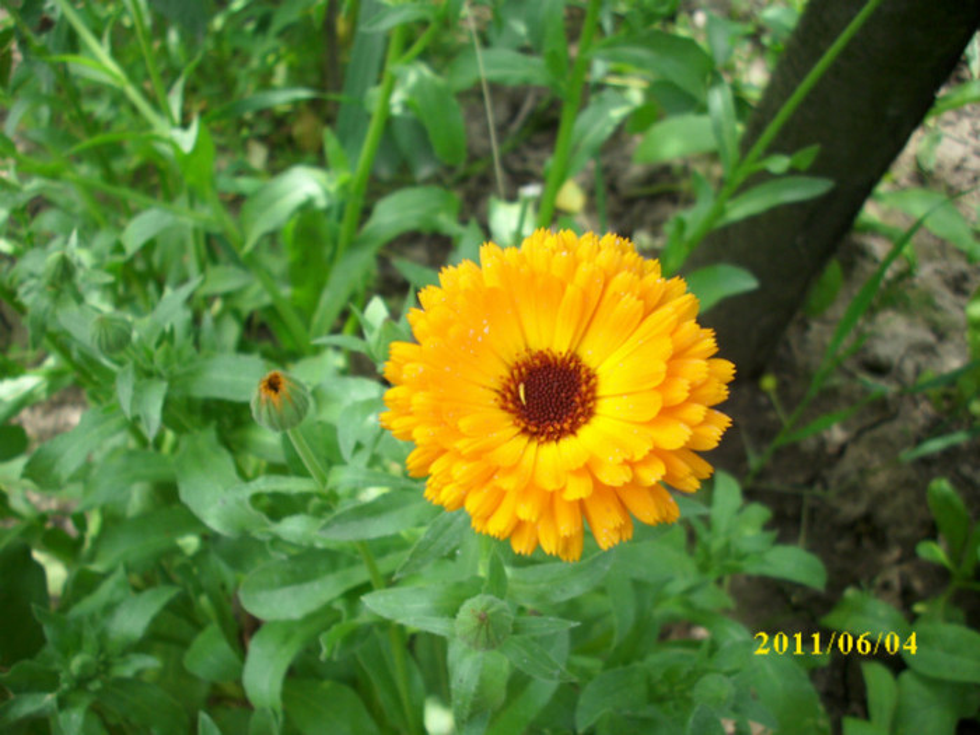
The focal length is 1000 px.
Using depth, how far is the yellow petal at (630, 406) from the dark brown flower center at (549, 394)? 23 mm.
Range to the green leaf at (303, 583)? 225 mm.
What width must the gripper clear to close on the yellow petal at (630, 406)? 5 mm.
